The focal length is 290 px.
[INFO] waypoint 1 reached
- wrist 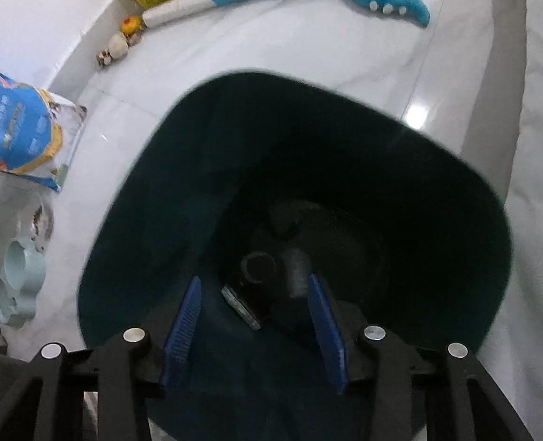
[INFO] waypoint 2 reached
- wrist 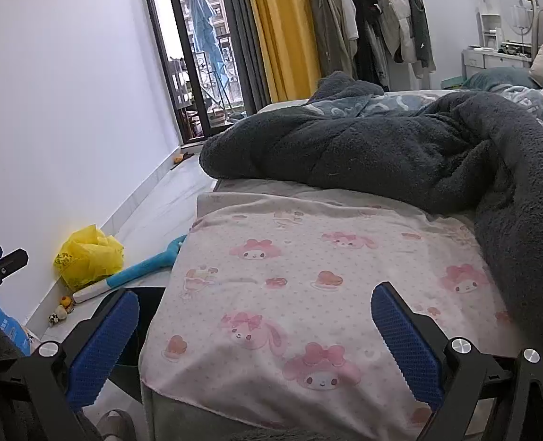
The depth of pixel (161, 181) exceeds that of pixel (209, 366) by one hundred seventy-nine centimetres.
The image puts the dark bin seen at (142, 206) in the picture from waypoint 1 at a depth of eighteen centimetres.
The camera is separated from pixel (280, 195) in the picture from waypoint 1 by thirty-eight centimetres.
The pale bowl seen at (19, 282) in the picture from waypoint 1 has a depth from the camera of fifty centimetres.
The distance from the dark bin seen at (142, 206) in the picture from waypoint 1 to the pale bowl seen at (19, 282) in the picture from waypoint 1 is sixty-four centimetres.
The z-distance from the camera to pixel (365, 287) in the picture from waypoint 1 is thirty-six centimetres.
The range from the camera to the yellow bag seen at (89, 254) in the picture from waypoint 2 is one hundred four centimetres.
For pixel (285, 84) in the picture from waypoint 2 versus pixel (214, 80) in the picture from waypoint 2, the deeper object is pixel (214, 80) in the picture from waypoint 2.
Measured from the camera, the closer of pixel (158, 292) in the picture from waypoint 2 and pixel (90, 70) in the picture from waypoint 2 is pixel (158, 292) in the picture from waypoint 2.
